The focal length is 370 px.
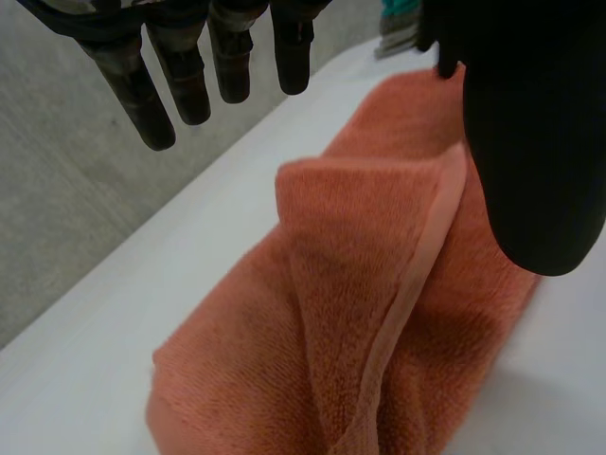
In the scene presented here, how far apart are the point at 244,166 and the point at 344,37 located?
566mm

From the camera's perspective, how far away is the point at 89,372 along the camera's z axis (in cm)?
31.4

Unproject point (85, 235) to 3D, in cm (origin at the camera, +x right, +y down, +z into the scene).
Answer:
(-33.9, 0.8, 57.3)

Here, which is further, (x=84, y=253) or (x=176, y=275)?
(x=84, y=253)

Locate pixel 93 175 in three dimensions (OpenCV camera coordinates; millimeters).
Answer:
(-329, -86, 577)

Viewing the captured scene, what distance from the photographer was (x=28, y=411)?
1.035ft

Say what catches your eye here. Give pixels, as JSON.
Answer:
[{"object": "green cloth", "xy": [401, 4]}, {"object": "towel", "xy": [379, 285]}]

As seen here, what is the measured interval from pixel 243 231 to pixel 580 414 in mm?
294

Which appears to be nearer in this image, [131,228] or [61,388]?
[61,388]

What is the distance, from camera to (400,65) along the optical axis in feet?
1.763

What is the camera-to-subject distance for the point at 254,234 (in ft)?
1.163

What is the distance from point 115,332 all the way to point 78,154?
0.342 m

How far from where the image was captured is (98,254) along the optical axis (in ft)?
1.922

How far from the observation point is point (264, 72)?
2.548 ft

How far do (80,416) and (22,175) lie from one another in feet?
1.312

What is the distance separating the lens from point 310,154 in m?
0.444

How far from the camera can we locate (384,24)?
0.610 meters

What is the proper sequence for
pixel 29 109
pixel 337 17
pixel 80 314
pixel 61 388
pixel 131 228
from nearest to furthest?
1. pixel 61 388
2. pixel 80 314
3. pixel 29 109
4. pixel 131 228
5. pixel 337 17
